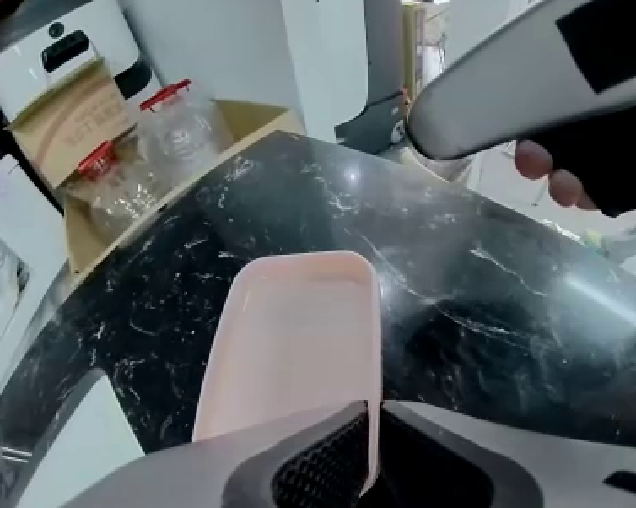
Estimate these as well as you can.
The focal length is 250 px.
distance from the dish at (x=291, y=341) to pixel (x=363, y=299) is roughly 5 centimetres
Looking through the camera, the dish at (x=291, y=341) is about 15 centimetres away.
Taking depth into account, pixel (x=565, y=302) and pixel (x=417, y=199) are 13 centimetres apart.
The Euclidean distance from pixel (x=334, y=88) to pixel (x=304, y=313) measures 99 centimetres.
Pixel (x=473, y=286) is at a depth of 14 centimetres.
